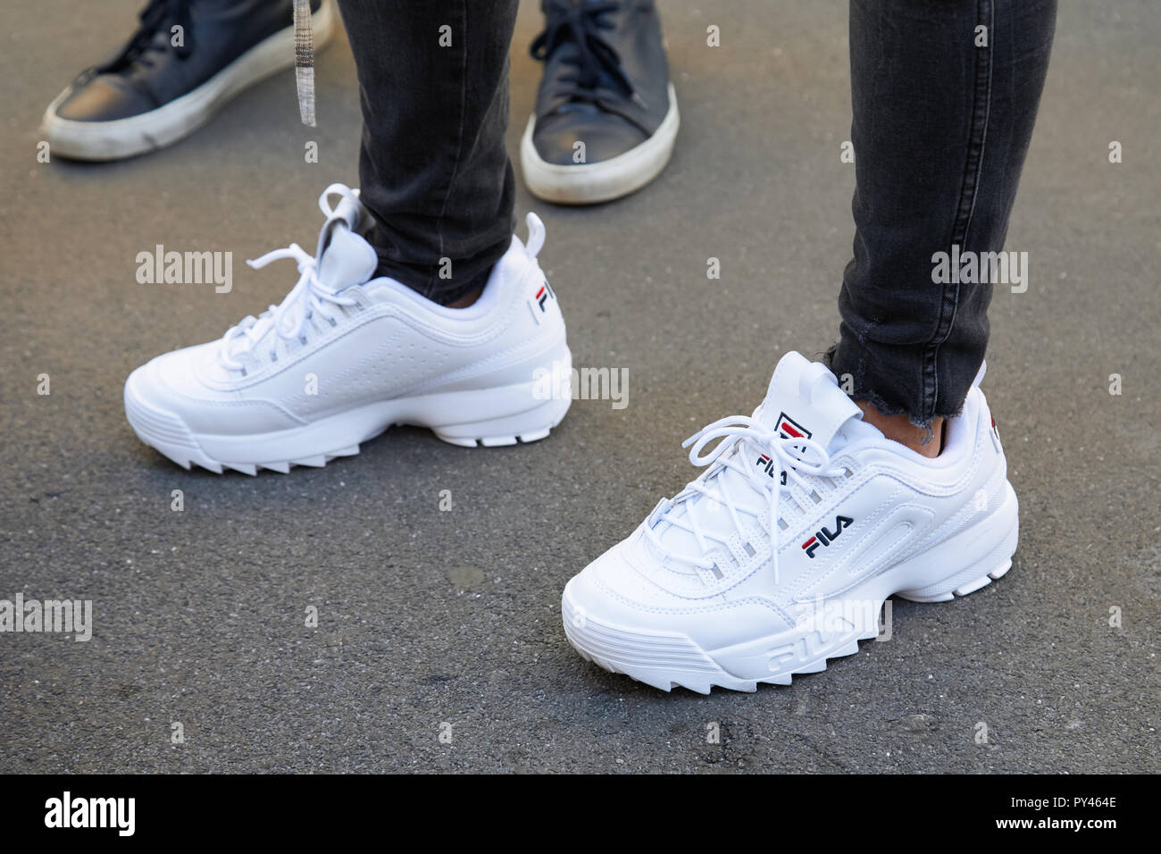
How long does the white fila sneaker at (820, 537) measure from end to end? 0.27 meters
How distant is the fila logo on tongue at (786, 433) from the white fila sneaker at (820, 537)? 0.06 meters
